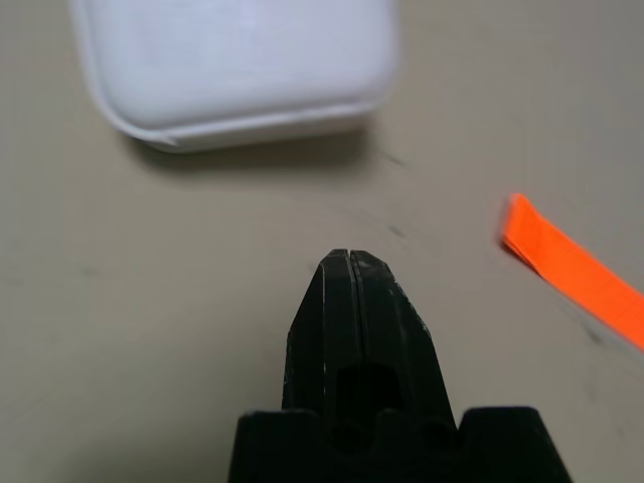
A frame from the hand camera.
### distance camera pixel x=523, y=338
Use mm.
Approx. 144 millimetres.

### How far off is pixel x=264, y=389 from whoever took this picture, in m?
Approx. 0.109 metres.

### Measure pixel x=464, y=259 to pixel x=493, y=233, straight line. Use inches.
Approx. 0.8 inches.

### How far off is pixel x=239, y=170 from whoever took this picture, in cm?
Approx. 13.4 centimetres.

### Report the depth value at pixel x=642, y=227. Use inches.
Approx. 7.4 inches.

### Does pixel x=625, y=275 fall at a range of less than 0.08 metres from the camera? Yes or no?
No.

